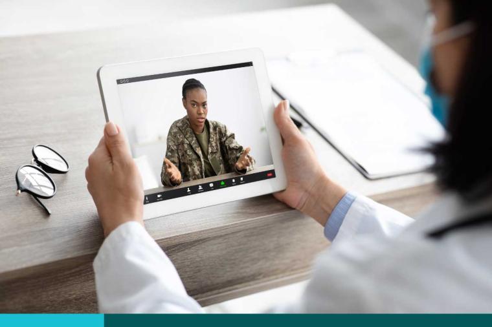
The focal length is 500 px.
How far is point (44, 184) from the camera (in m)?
0.92
